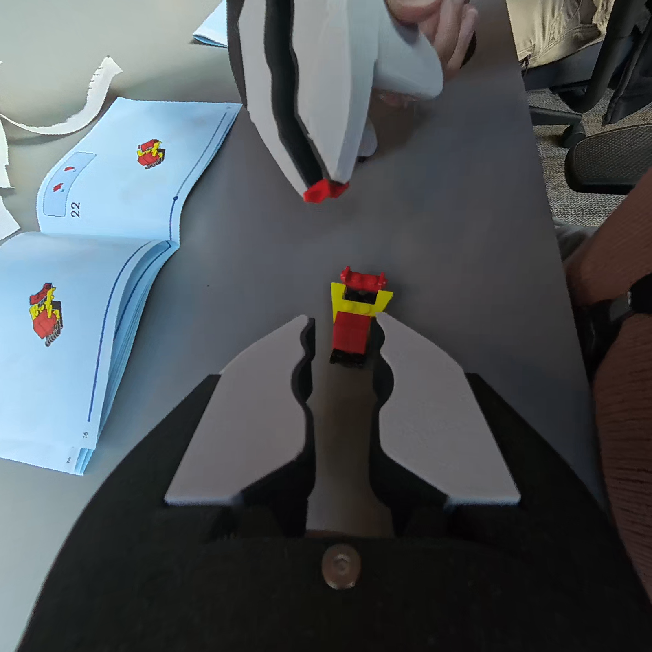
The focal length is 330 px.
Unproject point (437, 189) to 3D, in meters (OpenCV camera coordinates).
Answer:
(0.069, -0.083, 0.201)

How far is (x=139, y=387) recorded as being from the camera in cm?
17.7

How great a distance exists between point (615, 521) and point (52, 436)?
0.829 feet

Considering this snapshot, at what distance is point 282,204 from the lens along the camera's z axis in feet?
0.703

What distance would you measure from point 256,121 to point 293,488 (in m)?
0.131

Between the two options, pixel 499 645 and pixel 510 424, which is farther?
pixel 510 424

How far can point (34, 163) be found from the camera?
26.7cm

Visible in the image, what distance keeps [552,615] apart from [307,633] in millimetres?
33

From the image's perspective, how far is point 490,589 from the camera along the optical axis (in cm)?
4.4

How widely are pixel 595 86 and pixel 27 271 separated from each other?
893 mm

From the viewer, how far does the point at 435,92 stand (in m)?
0.125

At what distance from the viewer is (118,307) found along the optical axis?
0.170 meters

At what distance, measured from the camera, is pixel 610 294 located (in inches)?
5.57

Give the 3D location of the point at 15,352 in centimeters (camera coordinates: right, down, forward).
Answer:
(-16.0, 1.5, 18.0)

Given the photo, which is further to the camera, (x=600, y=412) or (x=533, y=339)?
(x=533, y=339)

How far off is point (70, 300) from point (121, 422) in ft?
0.226

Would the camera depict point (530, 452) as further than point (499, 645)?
Yes

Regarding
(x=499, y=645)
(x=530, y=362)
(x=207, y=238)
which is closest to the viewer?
(x=499, y=645)

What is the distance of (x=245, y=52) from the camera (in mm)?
140

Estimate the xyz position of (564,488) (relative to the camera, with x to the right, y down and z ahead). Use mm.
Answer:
(47, 32, 60)

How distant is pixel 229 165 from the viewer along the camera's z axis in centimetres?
23.5

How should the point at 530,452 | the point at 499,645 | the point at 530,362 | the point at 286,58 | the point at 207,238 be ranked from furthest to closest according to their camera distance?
the point at 207,238 → the point at 530,362 → the point at 286,58 → the point at 530,452 → the point at 499,645

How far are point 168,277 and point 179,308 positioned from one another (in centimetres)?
2.3
